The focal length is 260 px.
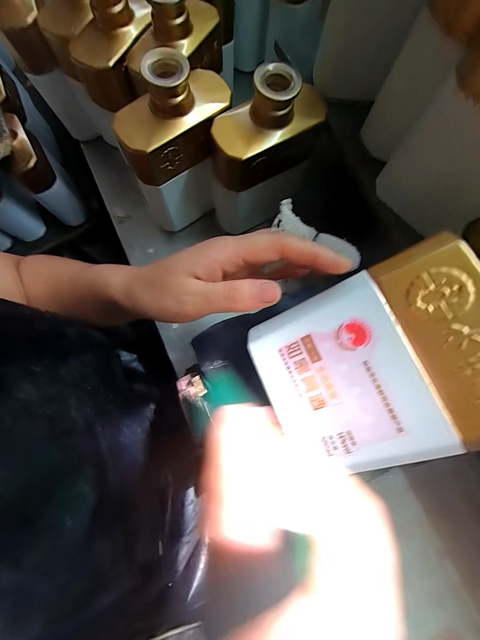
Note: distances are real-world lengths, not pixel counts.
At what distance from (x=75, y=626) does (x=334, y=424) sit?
17.8cm

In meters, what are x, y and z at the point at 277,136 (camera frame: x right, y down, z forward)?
(0.033, -0.163, 0.230)

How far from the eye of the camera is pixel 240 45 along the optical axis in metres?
0.350

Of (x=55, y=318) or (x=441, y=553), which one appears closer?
(x=55, y=318)

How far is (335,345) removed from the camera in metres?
0.158

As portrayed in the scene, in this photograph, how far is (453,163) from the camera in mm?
195

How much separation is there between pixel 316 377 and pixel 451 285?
86mm

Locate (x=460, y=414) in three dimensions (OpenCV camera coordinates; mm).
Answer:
(111, 48, 130)

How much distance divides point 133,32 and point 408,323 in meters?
0.335

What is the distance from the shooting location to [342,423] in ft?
0.514

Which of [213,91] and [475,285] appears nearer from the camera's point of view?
[475,285]

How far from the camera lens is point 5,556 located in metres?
0.135

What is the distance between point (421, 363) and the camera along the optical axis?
0.456 feet

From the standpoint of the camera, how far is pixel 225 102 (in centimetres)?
23.1

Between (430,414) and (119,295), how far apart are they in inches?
8.17

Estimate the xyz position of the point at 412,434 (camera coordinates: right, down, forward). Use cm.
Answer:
(9.3, 6.1, 13.9)

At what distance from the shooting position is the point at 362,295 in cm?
15.0

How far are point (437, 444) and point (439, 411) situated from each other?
0.055 feet

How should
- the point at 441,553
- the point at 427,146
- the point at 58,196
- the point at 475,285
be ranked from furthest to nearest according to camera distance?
the point at 58,196
the point at 441,553
the point at 427,146
the point at 475,285

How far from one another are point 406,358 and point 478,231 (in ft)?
0.295

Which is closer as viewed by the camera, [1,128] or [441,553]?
[441,553]

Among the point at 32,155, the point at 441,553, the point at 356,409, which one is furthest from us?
the point at 32,155

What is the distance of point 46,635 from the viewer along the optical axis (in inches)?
5.13
